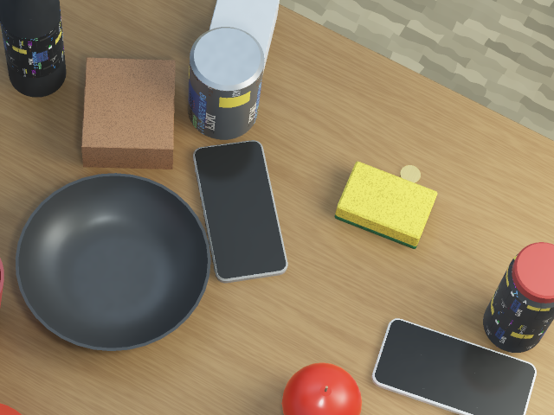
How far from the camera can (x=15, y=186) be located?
1560mm

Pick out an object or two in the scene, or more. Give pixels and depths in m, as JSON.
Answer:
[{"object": "box", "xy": [128, 113], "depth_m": 1.554}, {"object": "phone", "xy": [240, 211], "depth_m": 1.557}]

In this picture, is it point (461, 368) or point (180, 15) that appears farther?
point (180, 15)

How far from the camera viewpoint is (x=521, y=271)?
4.600 feet

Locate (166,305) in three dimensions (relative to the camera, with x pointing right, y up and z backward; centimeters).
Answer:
(-10.8, -9.6, -150.5)

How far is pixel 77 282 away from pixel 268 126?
0.867 feet

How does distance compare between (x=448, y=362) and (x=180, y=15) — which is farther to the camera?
(x=180, y=15)

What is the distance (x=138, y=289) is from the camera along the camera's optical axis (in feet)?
4.975

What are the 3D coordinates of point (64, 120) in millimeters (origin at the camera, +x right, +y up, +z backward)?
(-221, 90, -1597)

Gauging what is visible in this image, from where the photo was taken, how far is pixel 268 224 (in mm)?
1553

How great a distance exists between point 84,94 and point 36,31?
0.095m

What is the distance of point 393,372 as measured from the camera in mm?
1494

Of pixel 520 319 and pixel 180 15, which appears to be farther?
pixel 180 15

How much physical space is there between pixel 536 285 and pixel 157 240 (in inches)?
15.10

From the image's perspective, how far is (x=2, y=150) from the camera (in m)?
1.576

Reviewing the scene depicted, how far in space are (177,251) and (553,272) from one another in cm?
37.4

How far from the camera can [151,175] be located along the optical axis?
5.171 ft

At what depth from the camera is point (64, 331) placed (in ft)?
4.814
